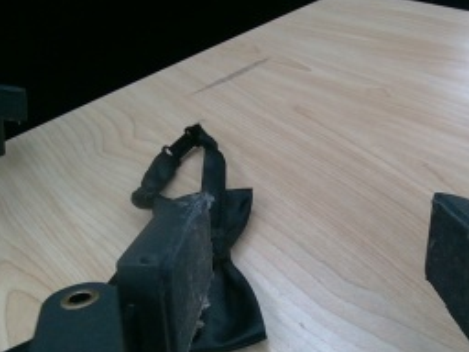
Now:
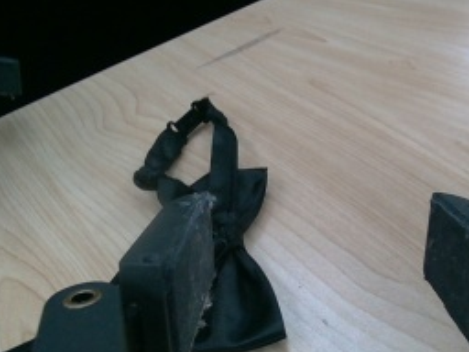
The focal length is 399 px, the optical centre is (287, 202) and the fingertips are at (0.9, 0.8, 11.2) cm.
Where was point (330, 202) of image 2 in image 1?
[309, 219]
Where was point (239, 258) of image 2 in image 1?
[226, 269]
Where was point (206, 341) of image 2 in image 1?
[196, 342]
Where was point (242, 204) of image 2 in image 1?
[230, 221]
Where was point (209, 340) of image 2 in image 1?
[199, 341]
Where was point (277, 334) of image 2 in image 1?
[258, 336]
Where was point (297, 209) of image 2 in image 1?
[279, 226]
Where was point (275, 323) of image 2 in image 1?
[257, 326]
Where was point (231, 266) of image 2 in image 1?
[219, 276]
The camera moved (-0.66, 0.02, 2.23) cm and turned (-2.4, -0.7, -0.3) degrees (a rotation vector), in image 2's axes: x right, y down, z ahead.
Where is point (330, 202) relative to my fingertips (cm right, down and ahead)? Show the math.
In image 1: (309, 219)
Lens distortion: small
Without the rotation = (309, 219) rotated by (2.4, 0.7, 0.3) degrees = (314, 202)
Shift in x = 314 - 330 = -16 px
Pixels from centre = 314 - 287 = 27 px
Depth = (focal length * move right - pixels from centre * move ahead) / shift = (399 * (-0.66) - 27 * 2.23) / (-16) = (-263.34 - 60.21) / (-16) = -323.55 / (-16) = 20.2 cm
Right of the camera = (x - centre x) * depth / focal length = (330 - 287) * 20.2 / 399 = 2.2 cm
Down from the camera = (y - centre y) * depth / focal length = (202 - 202) * 20.2 / 399 = 0.0 cm
From the fingertips = (right, down, depth) - fingertips = (2.2, 0.0, 20.2) - (0.9, 0.8, 11.2) = (1.3, -0.8, 9.0) cm
Is that point where the fingertips would close? no
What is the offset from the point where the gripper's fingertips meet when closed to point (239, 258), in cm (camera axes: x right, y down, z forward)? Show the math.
In image 1: (226, 269)
Lens distortion: small
Without the rotation = (226, 269) rotated by (2.4, 0.7, 0.3) degrees = (231, 252)
Shift in x = 231 - 239 = -8 px, too small to triangulate
Estimated depth ≈ 16.6 cm
Right of the camera = (x - centre x) * depth / focal length = (239 - 287) * 16.6 / 399 = -2.0 cm
Down from the camera = (y - centre y) * depth / focal length = (258 - 202) * 16.6 / 399 = 2.3 cm
From the fingertips = (right, down, depth) - fingertips = (-2.0, 2.3, 16.6) - (0.9, 0.8, 11.2) = (-2.9, 1.5, 5.4) cm
Is that point where the fingertips would close? no
